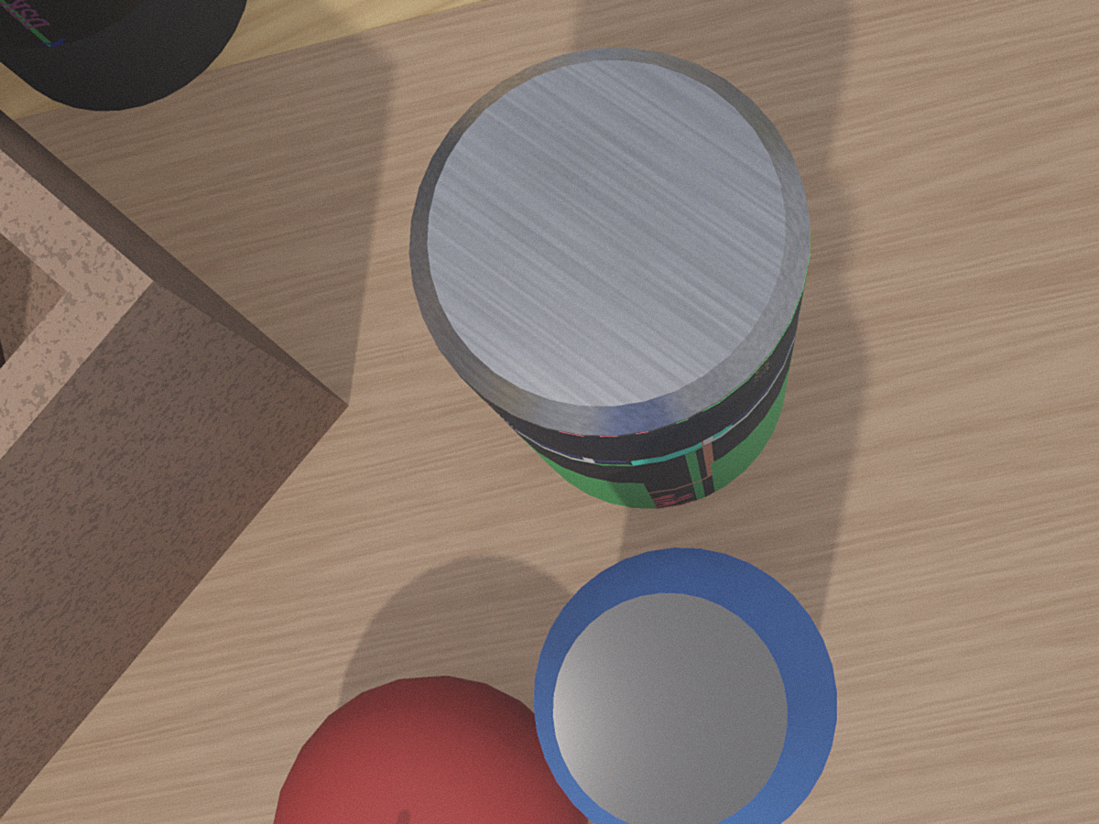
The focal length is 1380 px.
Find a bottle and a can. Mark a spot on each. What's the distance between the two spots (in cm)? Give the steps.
Bottle: pixel (685, 694), depth ≈ 17.7 cm
Can: pixel (618, 269), depth ≈ 22.0 cm
Gap in the image plane ≈ 5.9 cm
Depth gap = 22.0 - 17.7 = 4.3 cm
Straight-line distance = sqrt(gap in the image plane^2 + depth gap^2) = sqrt(5.9^2 + 4.3^2) = 7.3 cm
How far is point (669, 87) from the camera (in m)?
0.225
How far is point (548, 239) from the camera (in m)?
0.223
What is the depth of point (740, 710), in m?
0.176
